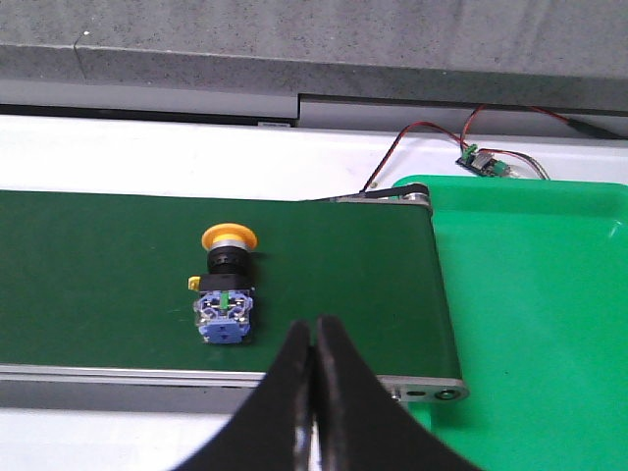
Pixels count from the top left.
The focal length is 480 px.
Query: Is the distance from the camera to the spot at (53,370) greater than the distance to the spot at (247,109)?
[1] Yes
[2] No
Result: 2
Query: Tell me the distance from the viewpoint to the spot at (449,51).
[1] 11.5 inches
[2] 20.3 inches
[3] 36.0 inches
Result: 2
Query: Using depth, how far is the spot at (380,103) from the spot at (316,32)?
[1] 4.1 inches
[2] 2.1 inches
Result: 1
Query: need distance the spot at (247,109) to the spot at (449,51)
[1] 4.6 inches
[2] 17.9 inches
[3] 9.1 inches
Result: 3
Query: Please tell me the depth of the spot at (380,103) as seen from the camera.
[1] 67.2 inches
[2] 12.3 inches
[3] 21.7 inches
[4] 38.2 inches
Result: 3
